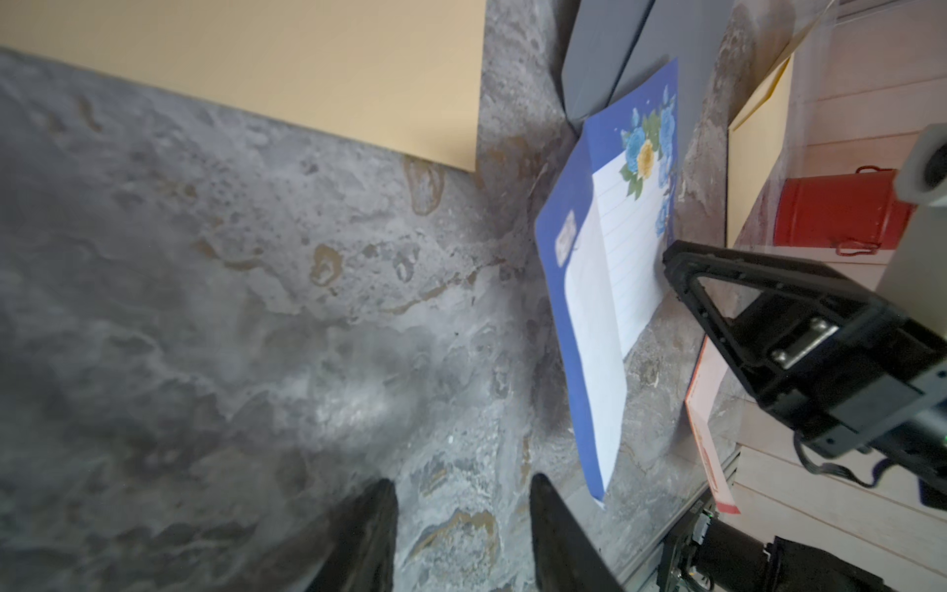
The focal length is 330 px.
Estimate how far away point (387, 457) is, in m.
0.096
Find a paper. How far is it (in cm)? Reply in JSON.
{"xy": [603, 231], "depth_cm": 14.9}
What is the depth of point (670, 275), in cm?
18.8
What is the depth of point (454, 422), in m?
0.111
